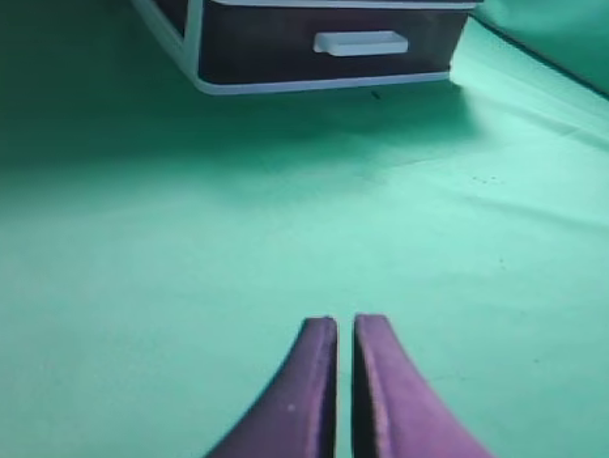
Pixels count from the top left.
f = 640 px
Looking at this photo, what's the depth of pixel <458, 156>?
64.2 centimetres
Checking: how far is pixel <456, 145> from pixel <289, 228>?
24.8 centimetres
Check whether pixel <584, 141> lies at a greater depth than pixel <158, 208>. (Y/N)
Y
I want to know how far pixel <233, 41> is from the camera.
61.0 centimetres
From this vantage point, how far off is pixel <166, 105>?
60.2 centimetres
